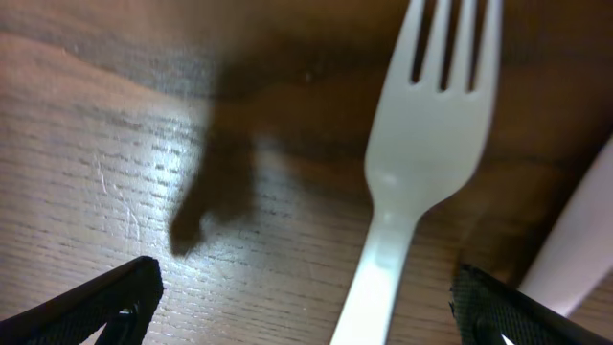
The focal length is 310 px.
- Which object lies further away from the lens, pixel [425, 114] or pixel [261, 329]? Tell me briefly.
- It would be pixel [261, 329].
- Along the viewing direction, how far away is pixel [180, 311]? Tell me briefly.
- Pixel [180, 311] sits about 12 cm away.
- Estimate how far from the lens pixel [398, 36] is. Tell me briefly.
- Estimated at 7 cm.
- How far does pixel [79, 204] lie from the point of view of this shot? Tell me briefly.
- Depth: 10 cm.
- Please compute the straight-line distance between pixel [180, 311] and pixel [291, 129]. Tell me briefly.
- They're about 8 cm apart.
